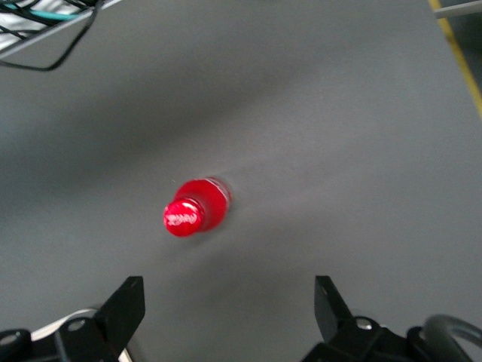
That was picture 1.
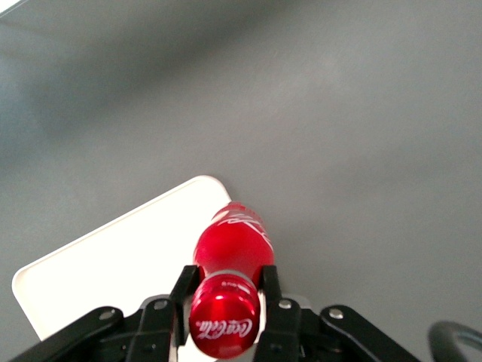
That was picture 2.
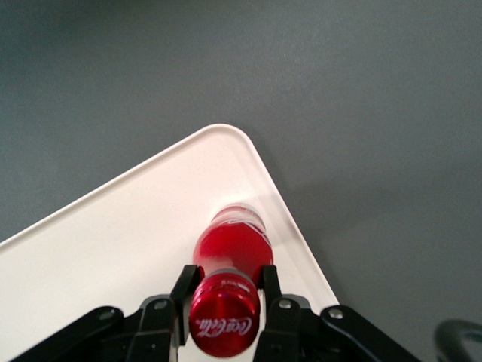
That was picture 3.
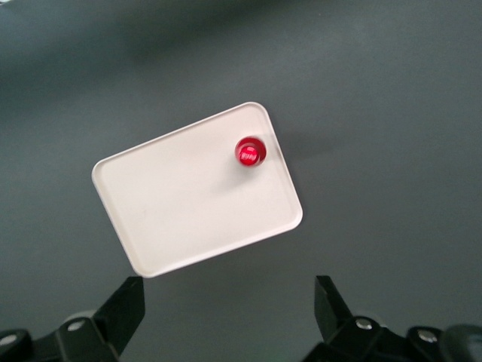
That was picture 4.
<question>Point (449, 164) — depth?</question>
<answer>564 mm</answer>
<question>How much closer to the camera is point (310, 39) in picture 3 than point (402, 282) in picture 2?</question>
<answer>148 mm</answer>
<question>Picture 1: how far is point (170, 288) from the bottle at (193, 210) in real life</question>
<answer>231 mm</answer>
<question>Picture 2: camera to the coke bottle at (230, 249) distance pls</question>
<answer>152 mm</answer>
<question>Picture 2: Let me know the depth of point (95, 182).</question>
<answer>442 mm</answer>
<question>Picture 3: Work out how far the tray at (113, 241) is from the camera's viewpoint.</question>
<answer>296 mm</answer>
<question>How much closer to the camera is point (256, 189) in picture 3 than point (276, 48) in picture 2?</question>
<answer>120 mm</answer>
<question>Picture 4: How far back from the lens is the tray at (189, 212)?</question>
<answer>604 mm</answer>
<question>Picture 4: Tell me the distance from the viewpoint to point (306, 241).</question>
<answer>602 mm</answer>
